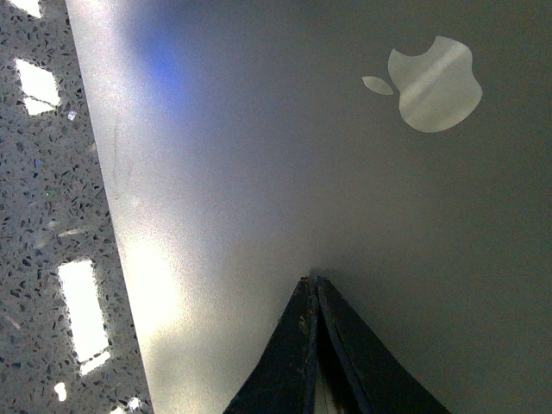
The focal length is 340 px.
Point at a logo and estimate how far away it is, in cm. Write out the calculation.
Position in the image: (431, 82)
Endpoints: (426, 51), (448, 127)
Span in the image = √((448 − 426)² + (127 − 51)²) = 79 px
Real span ≈ 2.6 cm
Distance = focal length × real span / span in the image = 340 × 2.6 / 79 = 11.2 cm
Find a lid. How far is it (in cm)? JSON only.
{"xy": [260, 172], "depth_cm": 10.6}
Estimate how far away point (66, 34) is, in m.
0.117
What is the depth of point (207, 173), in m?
0.106
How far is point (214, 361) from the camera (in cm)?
10.1
